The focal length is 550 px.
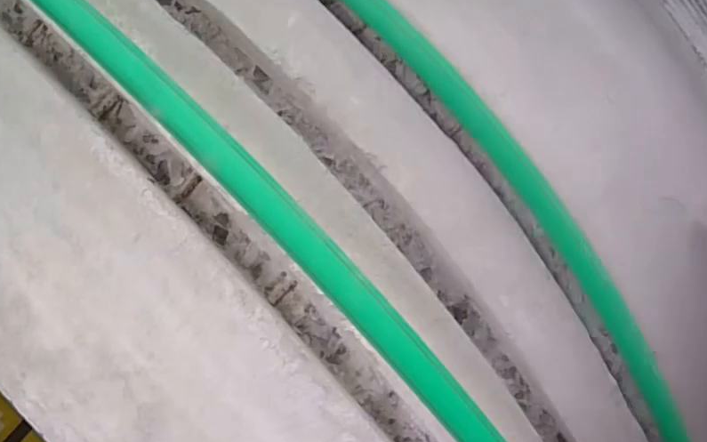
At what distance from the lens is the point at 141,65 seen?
1.011 feet

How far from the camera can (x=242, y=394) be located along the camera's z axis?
40.4cm

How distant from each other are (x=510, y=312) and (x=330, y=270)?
0.185m

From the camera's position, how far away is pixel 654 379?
0.395 meters

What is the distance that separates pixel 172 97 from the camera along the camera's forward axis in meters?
0.308

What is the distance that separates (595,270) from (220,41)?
34.5 centimetres

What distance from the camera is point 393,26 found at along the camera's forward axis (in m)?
0.398

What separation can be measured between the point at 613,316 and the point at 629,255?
73 millimetres

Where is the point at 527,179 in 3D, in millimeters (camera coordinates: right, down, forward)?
(130, -36, 397)

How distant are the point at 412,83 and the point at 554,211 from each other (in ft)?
0.501

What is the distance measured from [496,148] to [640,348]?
19.3 cm

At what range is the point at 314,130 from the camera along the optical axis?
43.8 centimetres

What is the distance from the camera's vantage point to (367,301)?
31.5cm

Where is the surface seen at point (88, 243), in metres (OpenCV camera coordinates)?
(-0.205, 0.011, 0.393)

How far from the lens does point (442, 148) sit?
415mm

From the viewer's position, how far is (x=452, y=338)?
42.0 cm

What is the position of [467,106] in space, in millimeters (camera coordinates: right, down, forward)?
(85, -87, 397)
